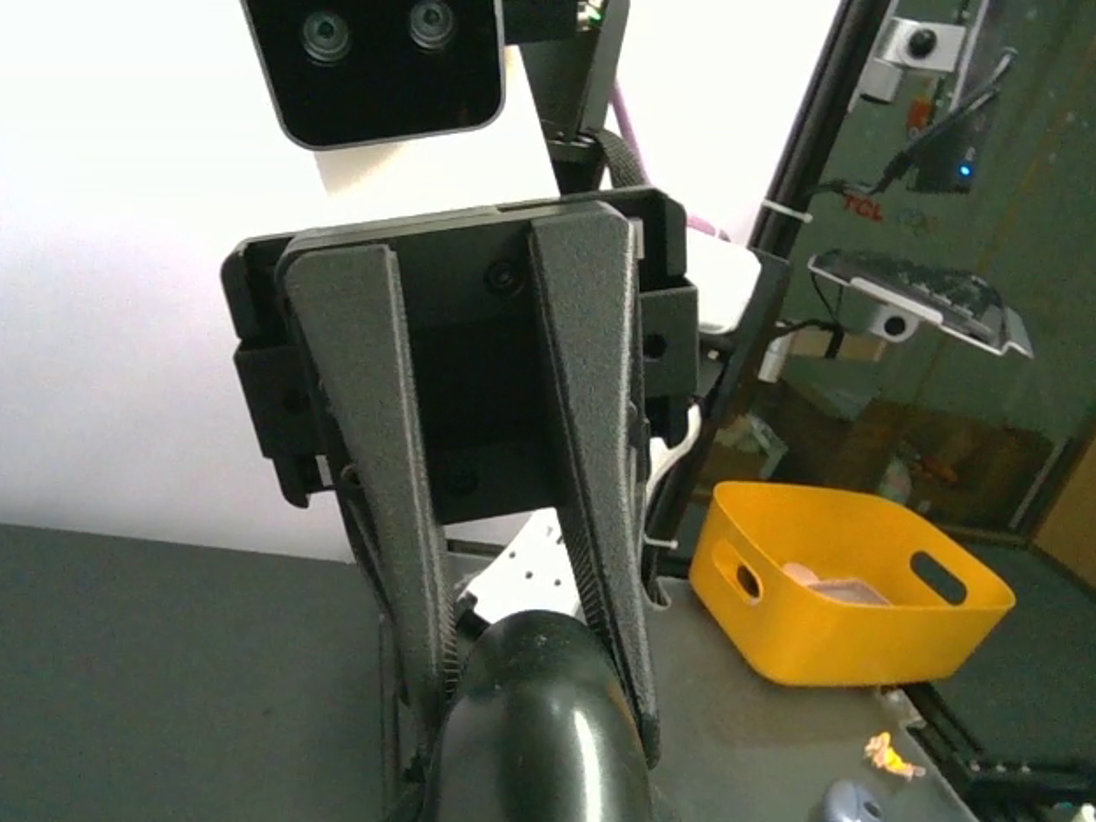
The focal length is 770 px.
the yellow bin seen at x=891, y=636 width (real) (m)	0.322
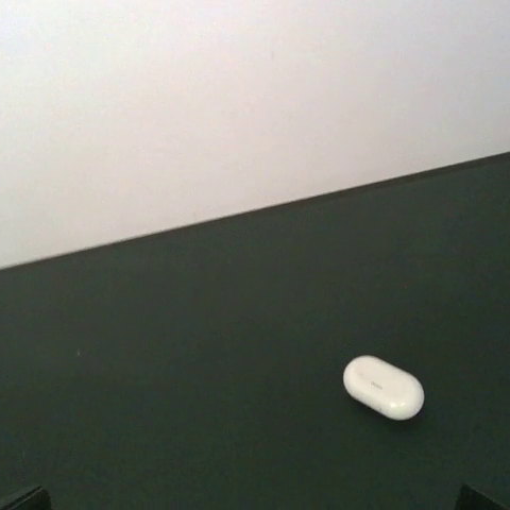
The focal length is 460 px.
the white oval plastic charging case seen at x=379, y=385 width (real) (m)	0.038
